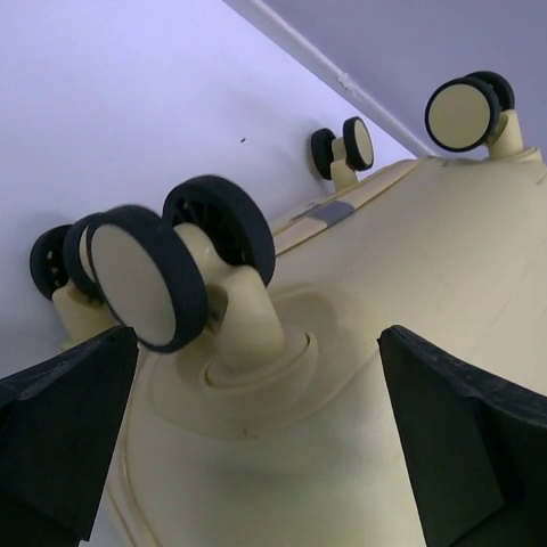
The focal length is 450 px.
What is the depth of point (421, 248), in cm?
21.9
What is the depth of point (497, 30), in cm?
43.1
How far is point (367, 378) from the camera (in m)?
0.15
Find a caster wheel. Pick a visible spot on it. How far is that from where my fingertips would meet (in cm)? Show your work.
Where the fingertips would meet: pixel (258, 328), depth ≈ 14.9 cm
Caster wheel: pixel (210, 202), depth ≈ 16.2 cm
Ahead = object depth - fingertip depth = 16.2 - 14.9 = 1.3 cm
Right of the fingertips ≈ -1.8 cm
Down from the fingertips ≈ -4.4 cm
Distance = √(ahead² + right² + down²) = √(1.3² + (-1.8)² + (-4.4)²) = 4.9 cm
